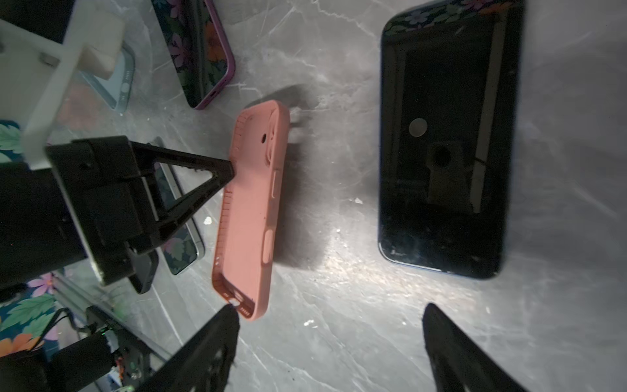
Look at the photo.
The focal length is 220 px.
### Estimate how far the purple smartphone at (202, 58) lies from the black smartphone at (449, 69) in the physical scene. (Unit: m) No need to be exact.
0.22

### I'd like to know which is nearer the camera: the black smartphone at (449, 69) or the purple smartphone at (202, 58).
black smartphone

